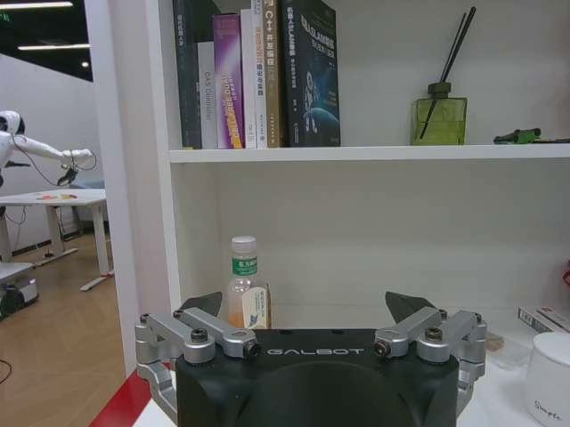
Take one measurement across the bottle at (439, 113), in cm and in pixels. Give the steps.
Real size ≈ 9.5 cm
Edge pixels: (413, 113), (466, 114)
Size in the image = √((466 − 413)² + (114 − 113)²) = 53 px
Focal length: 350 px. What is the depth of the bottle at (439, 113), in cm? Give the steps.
Distance from the camera = focal length × real size / size in the image = 350 × 9.5 / 53 = 62.7 cm
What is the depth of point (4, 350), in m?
2.021
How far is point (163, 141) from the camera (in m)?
0.478
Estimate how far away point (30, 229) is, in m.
4.177
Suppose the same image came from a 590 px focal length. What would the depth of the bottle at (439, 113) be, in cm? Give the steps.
Distance from the camera = focal length × real size / size in the image = 590 × 9.5 / 53 = 105.8 cm
